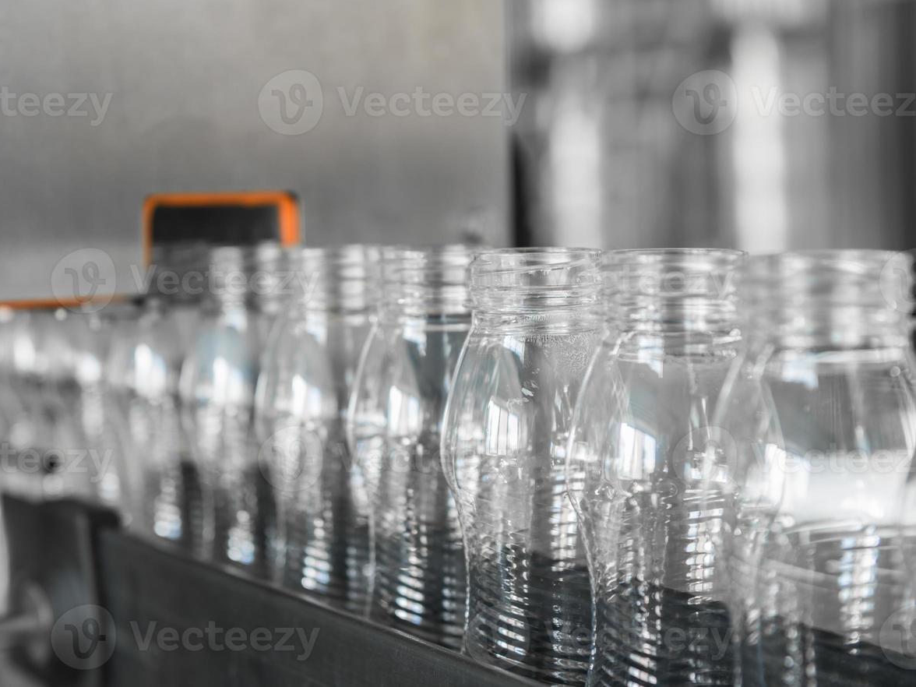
bigger one? the threaded bottle opening at pixel column 671, row 289 vs the clear plastic bottle at pixel column 413, row 442

the clear plastic bottle

Depth of the clear plastic bottle at pixel column 413, row 442 from the viewer?

24.3 inches

So how far away from us is the threaded bottle opening at pixel column 671, row 289 in this picture?

20.1 inches

